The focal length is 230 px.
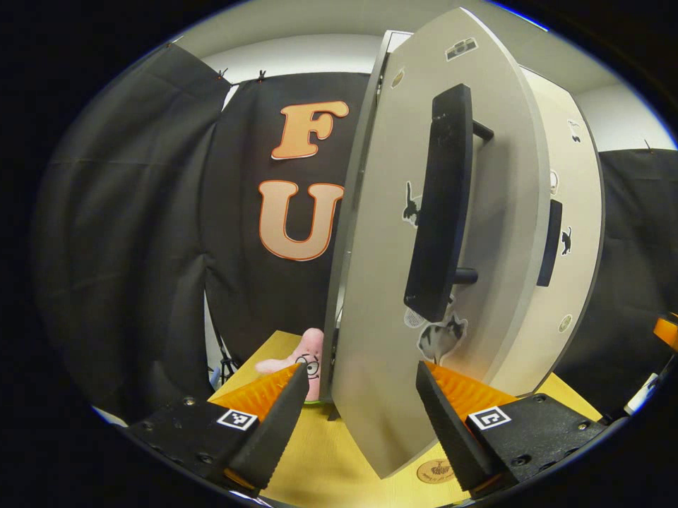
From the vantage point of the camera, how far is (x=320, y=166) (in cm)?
75.3

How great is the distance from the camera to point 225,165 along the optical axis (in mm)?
771

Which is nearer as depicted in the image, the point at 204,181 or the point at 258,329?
the point at 204,181

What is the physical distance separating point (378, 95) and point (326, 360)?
0.539 metres

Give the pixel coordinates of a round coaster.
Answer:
(436, 470)

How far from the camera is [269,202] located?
795 mm

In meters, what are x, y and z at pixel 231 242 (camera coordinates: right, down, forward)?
(-0.433, -0.053, 0.833)

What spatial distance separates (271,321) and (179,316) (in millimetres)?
406

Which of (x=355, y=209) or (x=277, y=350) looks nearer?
(x=355, y=209)

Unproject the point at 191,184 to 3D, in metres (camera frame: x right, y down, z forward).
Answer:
(-0.585, -0.305, 0.706)

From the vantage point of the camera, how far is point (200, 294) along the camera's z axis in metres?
0.802

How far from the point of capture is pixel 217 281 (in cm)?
85.2

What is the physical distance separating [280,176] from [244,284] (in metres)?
0.509

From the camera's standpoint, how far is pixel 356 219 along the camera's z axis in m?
0.328

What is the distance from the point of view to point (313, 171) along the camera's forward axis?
758mm

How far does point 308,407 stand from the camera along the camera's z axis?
0.443 meters

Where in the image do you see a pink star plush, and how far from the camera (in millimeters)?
[304, 356], 477 millimeters

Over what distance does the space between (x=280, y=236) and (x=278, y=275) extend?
0.567 feet

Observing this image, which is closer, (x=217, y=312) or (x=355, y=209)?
(x=355, y=209)
